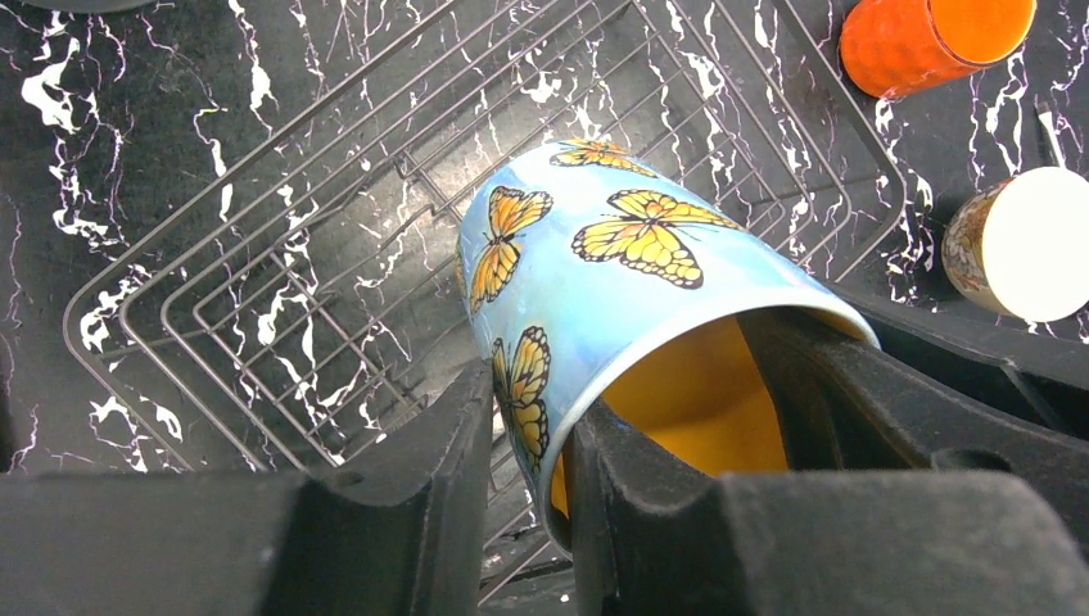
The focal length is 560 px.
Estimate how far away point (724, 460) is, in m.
0.163
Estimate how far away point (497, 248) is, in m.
0.152
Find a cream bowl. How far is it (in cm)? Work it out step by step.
Position in the image: (1021, 244)
Opposite edges: (1015, 176), (1015, 316)
Apparent size = 316 - 176 = 140 px
Real size ≈ 10.4 cm
Depth = focal length * real size / apparent size = 560 * 10.4 / 140 = 41.6 cm
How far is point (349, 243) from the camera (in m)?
0.382
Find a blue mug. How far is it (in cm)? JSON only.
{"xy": [617, 282], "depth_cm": 11.2}
